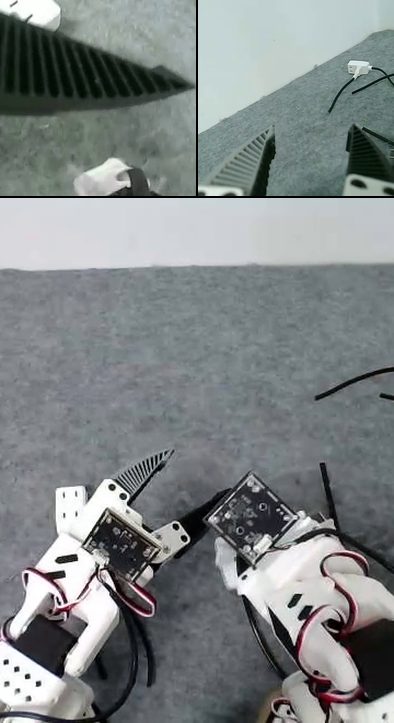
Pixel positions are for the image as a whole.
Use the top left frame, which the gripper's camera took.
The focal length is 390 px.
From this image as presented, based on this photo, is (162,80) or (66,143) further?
(66,143)

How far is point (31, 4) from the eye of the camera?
0.836 feet

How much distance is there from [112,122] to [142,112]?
0.068 feet

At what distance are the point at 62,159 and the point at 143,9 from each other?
0.401 ft

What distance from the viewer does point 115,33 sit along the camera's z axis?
0.27 metres

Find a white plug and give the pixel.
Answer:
(99, 183)

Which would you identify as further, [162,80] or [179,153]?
[179,153]

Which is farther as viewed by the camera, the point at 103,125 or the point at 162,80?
the point at 103,125

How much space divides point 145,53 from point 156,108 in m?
0.04

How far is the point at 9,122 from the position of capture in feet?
0.79

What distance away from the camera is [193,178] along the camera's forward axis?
24.1 centimetres

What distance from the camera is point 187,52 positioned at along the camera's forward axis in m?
0.28

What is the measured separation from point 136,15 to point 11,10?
83 millimetres

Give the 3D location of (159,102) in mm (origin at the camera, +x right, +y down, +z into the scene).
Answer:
(40, 3, 258)

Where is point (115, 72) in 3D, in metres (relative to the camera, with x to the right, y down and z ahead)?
(0.005, -0.006, 0.099)

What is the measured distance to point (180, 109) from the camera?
0.26 metres

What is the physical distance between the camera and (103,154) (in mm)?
241

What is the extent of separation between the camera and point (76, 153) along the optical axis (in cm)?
23.9
